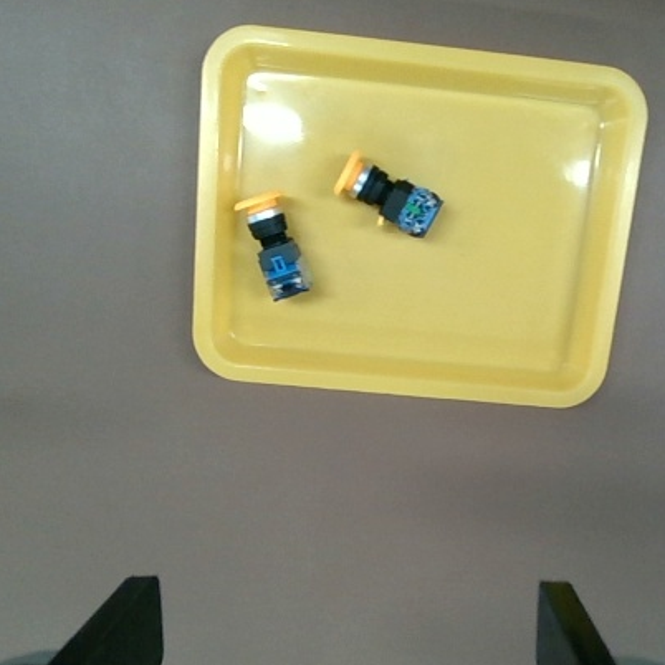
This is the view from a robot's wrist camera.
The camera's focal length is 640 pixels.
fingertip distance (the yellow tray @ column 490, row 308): 39.7 centimeters
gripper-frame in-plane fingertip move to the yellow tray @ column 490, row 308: 9.2 centimeters to the right and 6.0 centimeters up
